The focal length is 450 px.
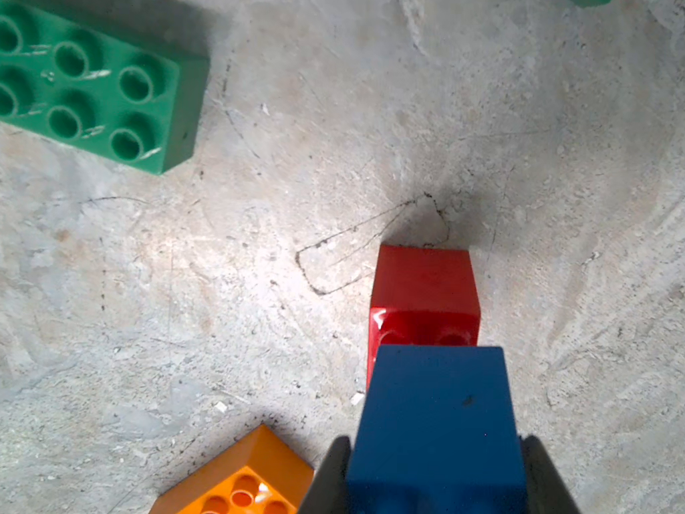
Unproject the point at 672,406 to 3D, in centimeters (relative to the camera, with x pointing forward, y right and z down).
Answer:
(17.4, 13.9, 6.0)

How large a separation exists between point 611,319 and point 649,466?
7.7 centimetres

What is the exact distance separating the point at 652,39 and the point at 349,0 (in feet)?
0.31

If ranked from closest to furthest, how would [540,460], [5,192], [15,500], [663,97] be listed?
[540,460]
[663,97]
[5,192]
[15,500]

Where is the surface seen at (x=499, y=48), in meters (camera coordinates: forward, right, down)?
(0.129, 0.049, -0.061)

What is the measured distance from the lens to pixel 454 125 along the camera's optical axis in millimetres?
141

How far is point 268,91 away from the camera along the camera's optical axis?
0.15m

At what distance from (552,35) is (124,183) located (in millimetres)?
147

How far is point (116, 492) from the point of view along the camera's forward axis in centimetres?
22.9

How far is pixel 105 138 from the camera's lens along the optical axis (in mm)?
139

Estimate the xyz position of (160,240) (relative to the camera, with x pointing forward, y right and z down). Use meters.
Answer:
(0.174, -0.061, -0.006)

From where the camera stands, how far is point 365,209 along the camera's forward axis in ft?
0.52

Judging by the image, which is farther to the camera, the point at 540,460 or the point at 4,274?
the point at 4,274

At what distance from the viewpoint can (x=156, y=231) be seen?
173 millimetres

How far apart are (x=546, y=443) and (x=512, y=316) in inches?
2.45

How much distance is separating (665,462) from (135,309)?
0.747ft

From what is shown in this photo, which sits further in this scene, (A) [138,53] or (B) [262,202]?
(B) [262,202]

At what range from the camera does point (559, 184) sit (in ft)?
0.47

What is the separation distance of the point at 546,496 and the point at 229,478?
0.14 meters

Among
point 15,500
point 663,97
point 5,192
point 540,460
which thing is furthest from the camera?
point 15,500

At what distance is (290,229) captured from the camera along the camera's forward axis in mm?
165

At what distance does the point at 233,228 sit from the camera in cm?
16.8

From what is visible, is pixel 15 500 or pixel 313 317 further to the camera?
pixel 15 500
